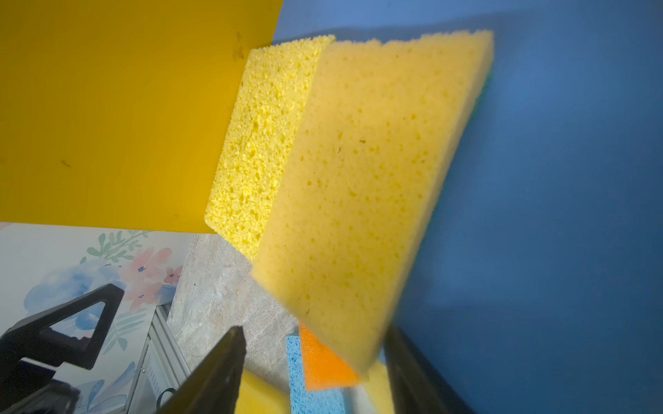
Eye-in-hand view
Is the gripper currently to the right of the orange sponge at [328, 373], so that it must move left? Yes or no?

no

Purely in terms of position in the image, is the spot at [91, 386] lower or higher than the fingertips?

lower

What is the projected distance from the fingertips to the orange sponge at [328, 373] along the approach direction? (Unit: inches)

2.8 inches

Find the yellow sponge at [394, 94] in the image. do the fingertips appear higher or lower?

lower

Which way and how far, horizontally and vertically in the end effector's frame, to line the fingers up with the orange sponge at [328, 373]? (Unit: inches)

right: 0.6 inches and down: 5.8 inches

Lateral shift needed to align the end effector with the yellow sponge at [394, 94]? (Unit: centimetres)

right: 3.2 centimetres

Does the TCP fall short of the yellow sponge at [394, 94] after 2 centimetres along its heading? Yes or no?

yes

